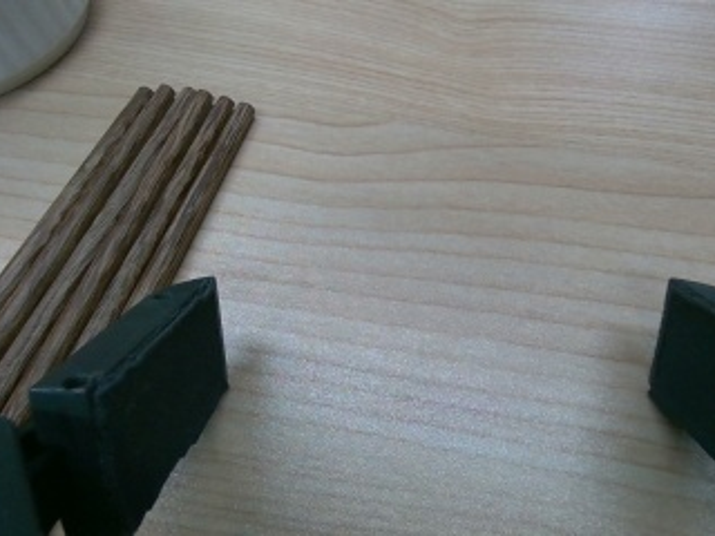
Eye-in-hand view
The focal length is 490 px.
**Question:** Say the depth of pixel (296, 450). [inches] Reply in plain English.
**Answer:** Looking through the camera, pixel (296, 450) is about 3.7 in away.

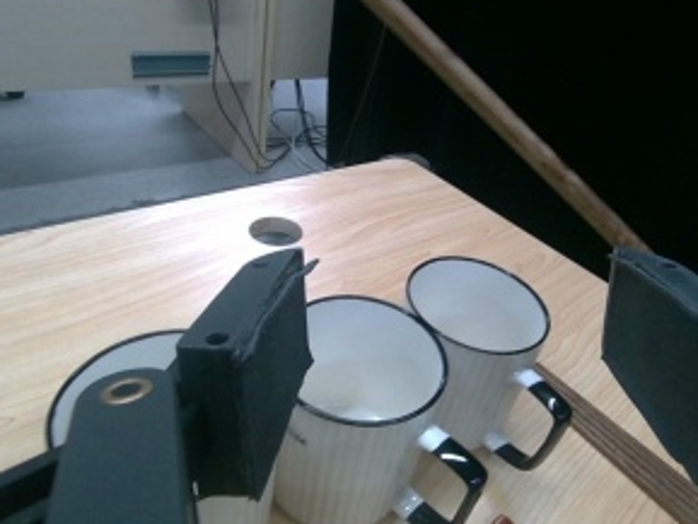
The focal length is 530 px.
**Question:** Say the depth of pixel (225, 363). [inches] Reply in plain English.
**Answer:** Looking through the camera, pixel (225, 363) is about 2.7 in away.

